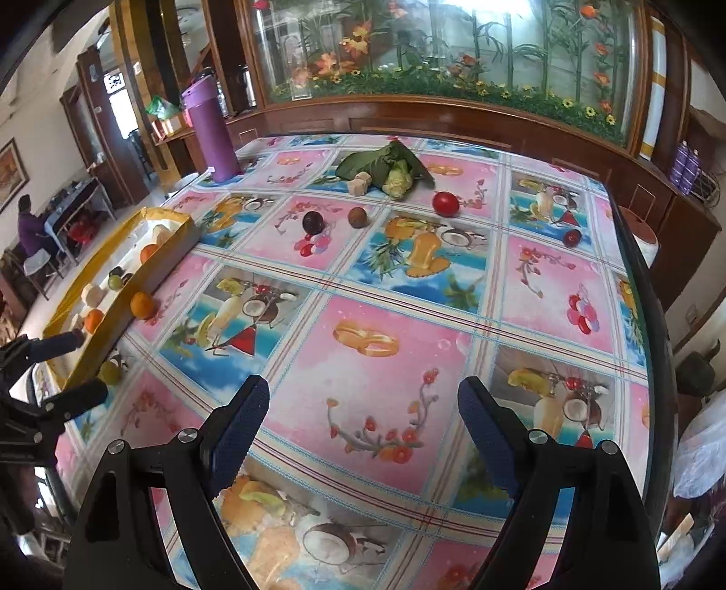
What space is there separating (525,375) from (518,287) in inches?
3.54

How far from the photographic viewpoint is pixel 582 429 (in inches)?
5.61

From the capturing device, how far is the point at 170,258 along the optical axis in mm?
294

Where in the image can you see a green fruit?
(110,371)

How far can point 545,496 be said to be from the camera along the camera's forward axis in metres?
0.044

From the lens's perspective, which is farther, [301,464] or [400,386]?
[400,386]

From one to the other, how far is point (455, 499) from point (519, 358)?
11.5 centimetres

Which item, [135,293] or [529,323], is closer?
[529,323]

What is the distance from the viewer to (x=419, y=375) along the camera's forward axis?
0.635ft

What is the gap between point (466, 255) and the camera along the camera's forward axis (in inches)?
10.45

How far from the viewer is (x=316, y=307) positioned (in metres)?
0.241

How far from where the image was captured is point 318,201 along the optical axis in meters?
0.358

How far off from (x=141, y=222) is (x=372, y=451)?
0.507 m

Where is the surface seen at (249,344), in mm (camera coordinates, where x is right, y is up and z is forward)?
(-96, -36, 224)

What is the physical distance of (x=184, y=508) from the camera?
0.134 feet

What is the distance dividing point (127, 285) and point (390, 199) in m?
0.346

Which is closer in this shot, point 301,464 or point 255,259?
point 301,464

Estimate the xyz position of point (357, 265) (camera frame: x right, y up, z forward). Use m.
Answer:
(-0.003, 0.036, 0.269)
